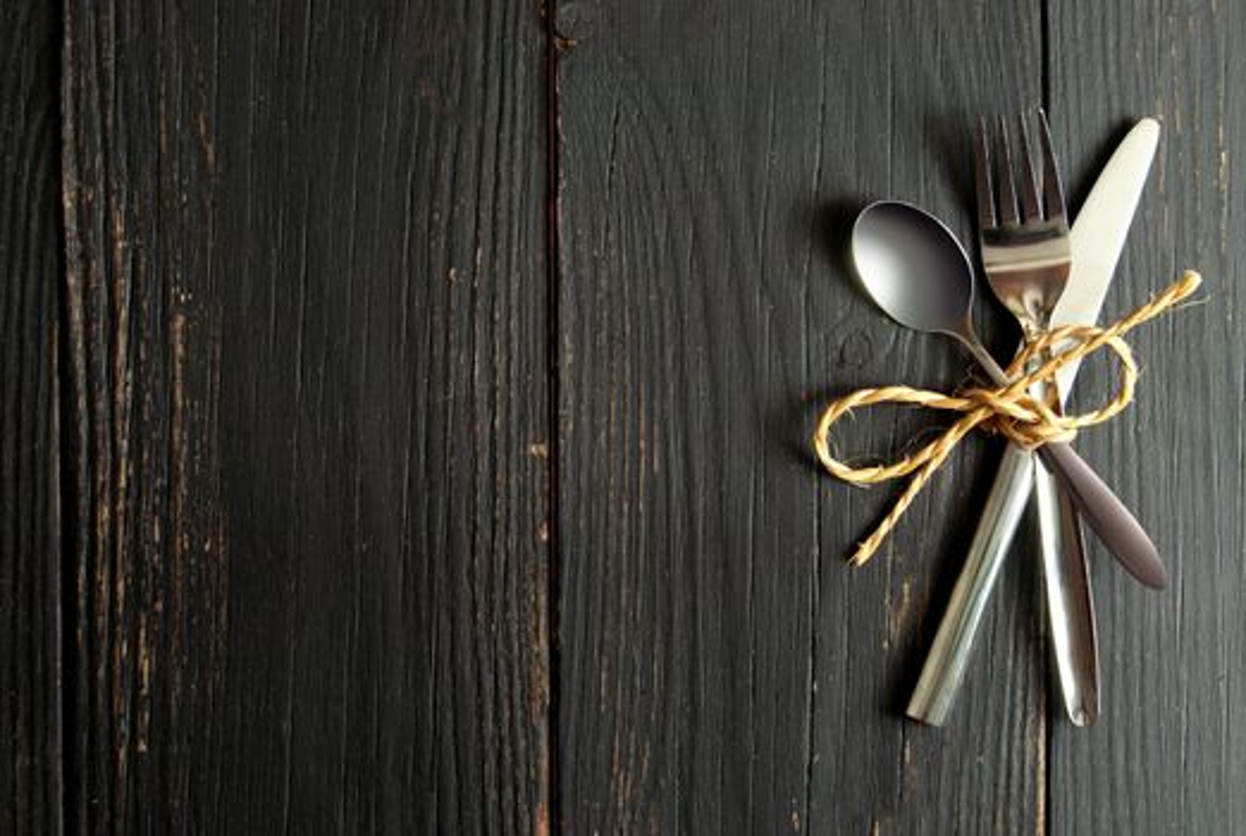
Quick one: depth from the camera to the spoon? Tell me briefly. The depth is 0.632 metres.
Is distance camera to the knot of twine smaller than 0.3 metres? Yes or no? No
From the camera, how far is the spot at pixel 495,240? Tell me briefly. About 0.613 metres from the camera.
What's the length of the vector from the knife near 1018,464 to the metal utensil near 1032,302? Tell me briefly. 0.054 metres or so.
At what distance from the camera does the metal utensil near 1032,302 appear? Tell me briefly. Somewhere near 0.632 metres.
